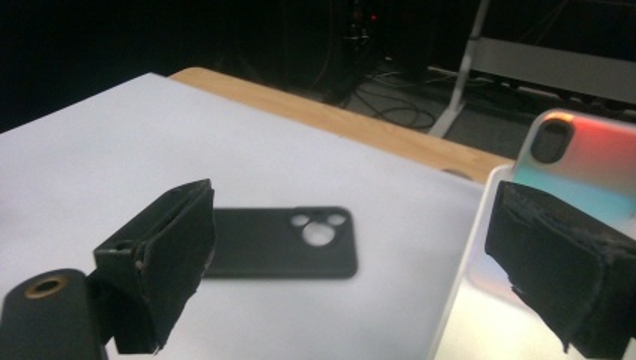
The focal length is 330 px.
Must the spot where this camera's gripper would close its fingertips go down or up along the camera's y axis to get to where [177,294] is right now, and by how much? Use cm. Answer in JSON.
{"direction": "down", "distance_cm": 2.0}

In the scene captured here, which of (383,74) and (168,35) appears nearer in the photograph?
(168,35)

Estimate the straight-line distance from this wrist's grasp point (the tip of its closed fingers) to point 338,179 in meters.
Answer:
0.260

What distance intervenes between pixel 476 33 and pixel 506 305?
146.3 cm

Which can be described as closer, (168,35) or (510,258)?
(510,258)

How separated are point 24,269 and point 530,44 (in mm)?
1779

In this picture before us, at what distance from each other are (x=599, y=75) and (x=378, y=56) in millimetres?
1104

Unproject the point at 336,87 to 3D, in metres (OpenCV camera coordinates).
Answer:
(0.102, -0.479, 1.706)

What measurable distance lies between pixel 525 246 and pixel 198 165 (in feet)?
1.203

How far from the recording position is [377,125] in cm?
49.7

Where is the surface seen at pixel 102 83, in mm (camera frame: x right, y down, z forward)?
(-732, -328, 1105)

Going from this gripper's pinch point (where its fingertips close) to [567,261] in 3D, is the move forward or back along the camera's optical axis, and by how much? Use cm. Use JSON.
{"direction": "back", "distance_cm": 4.4}

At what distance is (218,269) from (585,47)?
178.9cm

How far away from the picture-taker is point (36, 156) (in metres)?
0.402

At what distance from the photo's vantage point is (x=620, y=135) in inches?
7.95

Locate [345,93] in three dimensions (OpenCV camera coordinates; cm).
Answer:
(15.9, -47.8, 182.3)

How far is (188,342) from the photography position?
237 mm

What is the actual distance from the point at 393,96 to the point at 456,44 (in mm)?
429

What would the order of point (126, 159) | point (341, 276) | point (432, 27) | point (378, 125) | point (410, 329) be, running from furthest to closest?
point (432, 27) → point (378, 125) → point (126, 159) → point (341, 276) → point (410, 329)

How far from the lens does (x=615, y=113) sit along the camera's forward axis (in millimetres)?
1628

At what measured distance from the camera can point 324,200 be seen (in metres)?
0.347

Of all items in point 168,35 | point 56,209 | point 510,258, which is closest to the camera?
point 510,258

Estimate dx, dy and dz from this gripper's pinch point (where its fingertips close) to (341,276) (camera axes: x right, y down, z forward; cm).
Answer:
(1.1, 7.5, 16.1)

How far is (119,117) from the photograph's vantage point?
1.550ft

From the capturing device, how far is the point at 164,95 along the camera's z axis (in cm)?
52.3

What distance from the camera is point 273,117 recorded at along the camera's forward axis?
0.473 m

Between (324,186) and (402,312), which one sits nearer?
(402,312)
